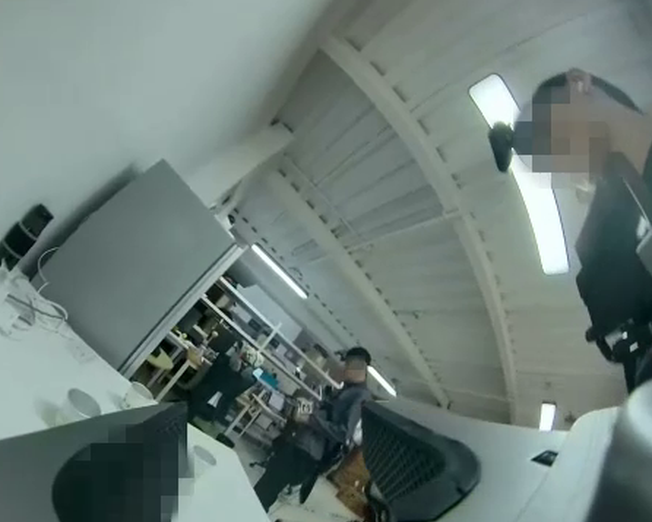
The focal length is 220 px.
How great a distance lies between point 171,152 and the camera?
38.25 inches

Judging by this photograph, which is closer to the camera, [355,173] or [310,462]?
[310,462]

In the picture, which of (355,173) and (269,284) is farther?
(269,284)

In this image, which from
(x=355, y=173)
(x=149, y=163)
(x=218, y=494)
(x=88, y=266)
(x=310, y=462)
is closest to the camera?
(x=218, y=494)

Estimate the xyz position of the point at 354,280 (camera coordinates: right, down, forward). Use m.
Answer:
(0.386, 0.251, 2.989)

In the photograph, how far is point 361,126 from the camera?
71.17 inches

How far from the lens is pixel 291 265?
4.068 meters

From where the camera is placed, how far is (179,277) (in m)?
0.792

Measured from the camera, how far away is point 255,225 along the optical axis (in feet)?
12.401

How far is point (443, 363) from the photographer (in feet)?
11.416

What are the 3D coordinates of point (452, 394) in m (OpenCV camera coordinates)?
(2.774, 2.656, 3.945)

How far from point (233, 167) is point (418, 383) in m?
5.056

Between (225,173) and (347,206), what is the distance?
136.3cm

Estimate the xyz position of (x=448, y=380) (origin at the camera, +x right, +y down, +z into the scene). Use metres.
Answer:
(2.467, 2.221, 3.762)

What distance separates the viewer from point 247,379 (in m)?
2.000

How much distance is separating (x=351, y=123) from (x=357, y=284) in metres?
1.924

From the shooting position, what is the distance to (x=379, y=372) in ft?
14.501

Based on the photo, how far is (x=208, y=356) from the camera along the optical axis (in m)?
2.500

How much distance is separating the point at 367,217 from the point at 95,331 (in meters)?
2.456

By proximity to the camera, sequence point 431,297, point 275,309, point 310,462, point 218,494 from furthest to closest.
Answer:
1. point 275,309
2. point 431,297
3. point 310,462
4. point 218,494

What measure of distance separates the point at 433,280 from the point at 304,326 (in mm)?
2775

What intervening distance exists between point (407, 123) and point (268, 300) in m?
3.703

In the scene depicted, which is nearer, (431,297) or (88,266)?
(88,266)
